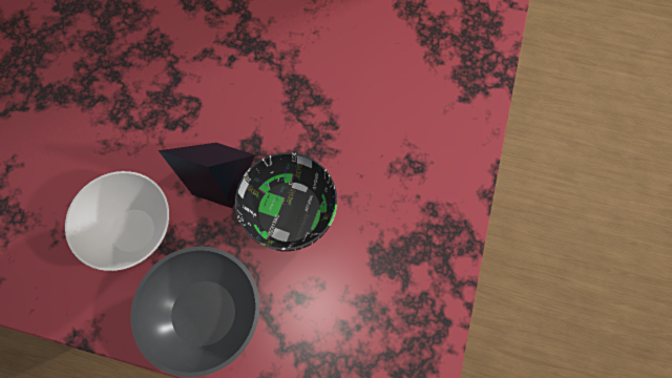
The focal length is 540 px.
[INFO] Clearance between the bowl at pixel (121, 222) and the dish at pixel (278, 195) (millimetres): 68
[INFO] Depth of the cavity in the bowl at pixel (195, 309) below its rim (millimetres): 34
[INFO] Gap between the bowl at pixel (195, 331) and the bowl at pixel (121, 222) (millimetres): 10
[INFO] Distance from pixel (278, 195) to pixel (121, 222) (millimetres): 178
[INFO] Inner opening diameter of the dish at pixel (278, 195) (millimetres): 104
